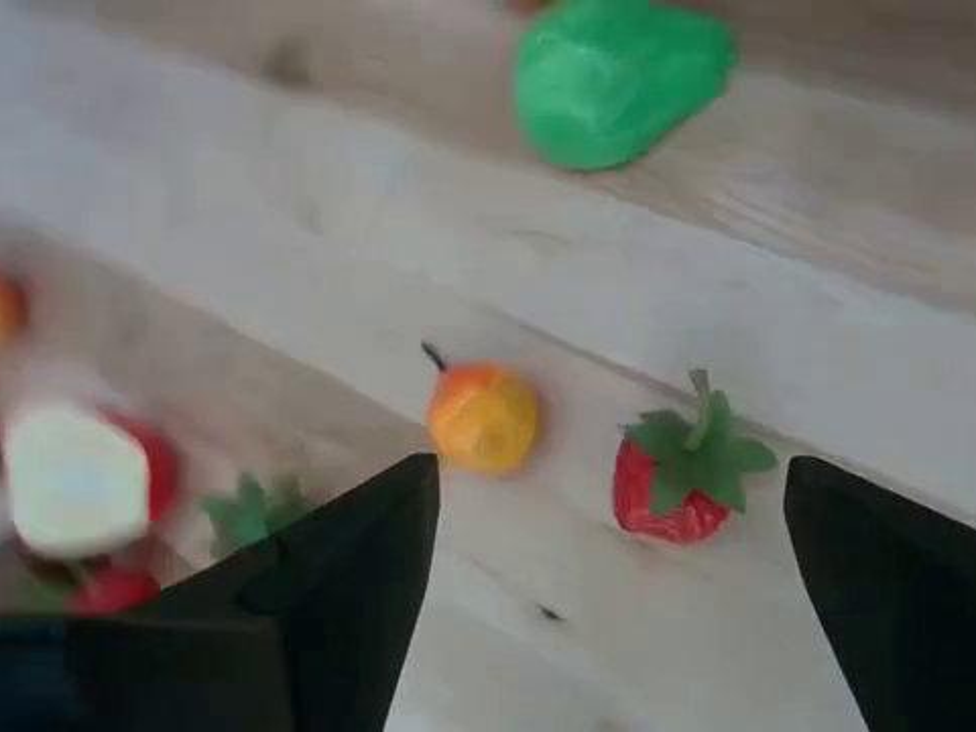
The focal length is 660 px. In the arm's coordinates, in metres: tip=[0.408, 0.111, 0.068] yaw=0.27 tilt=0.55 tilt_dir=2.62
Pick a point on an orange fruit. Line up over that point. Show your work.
Orange fruit: at (484, 415)
Spot straight below the gripper: (684, 450)
Error right in the image ~ -0.054 m
Error up in the image ~ 0.007 m
Image right, in the arm's axes = (cos(yaw), sin(yaw)) = (cos(0.27), sin(0.27)) = (0.964, 0.267)
Image up, in the arm's axes = (-sin(yaw), cos(yaw)) = (-0.267, 0.964)
Move = error right * image right + error up * image up = -0.054 * (0.964, 0.267) + 0.007 * (-0.267, 0.964) = (-0.054, -0.008) m
New position = tip + move = (0.408, 0.111) + (-0.054, -0.008) = (0.354, 0.103) m
Distance to move = sqrt((-0.054)**2 + (-0.008)**2) = 0.055 m
Already lined up (within 0.02 m)? 0.055 >= 0.02, so no
